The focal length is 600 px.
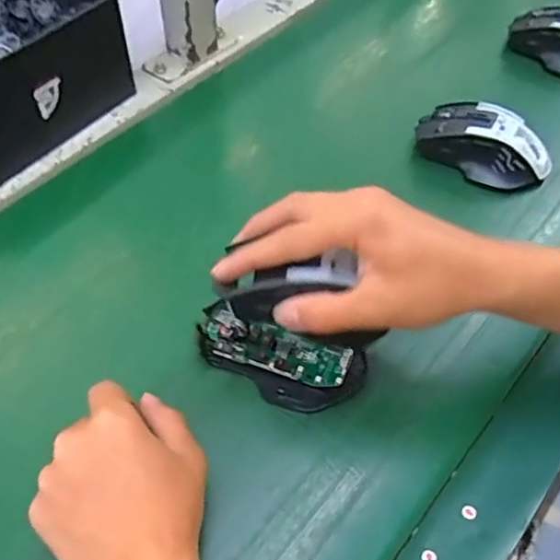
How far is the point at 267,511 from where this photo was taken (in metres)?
0.33

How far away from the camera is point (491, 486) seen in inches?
13.93

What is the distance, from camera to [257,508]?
0.34 meters

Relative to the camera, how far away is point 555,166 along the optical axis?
21.26 inches

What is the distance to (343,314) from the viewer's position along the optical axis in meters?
0.32

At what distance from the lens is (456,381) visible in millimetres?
404

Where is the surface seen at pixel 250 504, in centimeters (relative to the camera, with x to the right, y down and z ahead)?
(-1.8, 13.6, 33.9)

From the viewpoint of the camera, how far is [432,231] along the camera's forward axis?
0.32 m

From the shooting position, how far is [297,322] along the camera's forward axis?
331 millimetres

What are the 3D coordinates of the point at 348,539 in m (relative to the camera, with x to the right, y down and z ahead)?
(0.040, 0.152, 0.324)

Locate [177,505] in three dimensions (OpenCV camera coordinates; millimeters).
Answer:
(-50, 112, 278)

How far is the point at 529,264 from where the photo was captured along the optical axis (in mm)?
325

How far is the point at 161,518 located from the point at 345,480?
0.13m
